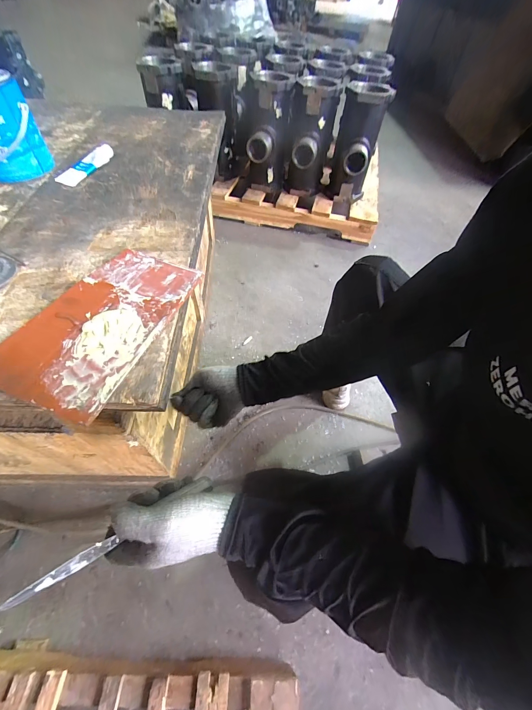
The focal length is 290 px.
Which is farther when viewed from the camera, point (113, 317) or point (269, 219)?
point (269, 219)

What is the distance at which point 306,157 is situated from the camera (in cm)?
121.0

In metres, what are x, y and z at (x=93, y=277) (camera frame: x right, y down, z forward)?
(-0.280, -0.125, 0.471)

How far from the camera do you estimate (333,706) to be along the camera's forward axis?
21.49 inches

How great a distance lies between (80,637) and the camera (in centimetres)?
58.0

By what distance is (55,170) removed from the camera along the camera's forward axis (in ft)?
2.248

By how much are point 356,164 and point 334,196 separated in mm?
194

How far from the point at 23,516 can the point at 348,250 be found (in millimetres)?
1465

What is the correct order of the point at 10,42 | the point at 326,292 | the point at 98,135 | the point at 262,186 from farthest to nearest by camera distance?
1. the point at 10,42
2. the point at 262,186
3. the point at 326,292
4. the point at 98,135

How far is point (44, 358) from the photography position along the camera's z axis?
382 mm

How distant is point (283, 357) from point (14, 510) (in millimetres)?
771

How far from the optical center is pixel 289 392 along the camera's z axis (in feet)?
1.535

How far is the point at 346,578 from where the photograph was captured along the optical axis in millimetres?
256

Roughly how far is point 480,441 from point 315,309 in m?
0.789

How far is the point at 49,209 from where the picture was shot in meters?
0.586

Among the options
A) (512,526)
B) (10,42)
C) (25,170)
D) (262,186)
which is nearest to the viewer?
(512,526)

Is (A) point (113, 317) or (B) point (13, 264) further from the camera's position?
(B) point (13, 264)

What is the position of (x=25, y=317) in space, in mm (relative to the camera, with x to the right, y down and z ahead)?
(-360, -56, 433)

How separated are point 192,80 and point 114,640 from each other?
6.078 ft

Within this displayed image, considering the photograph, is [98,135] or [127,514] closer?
[127,514]

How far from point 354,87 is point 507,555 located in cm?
140.8

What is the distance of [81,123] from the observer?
0.857 meters

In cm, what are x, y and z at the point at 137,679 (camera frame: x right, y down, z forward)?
(-21.7, 54.6, 48.8)
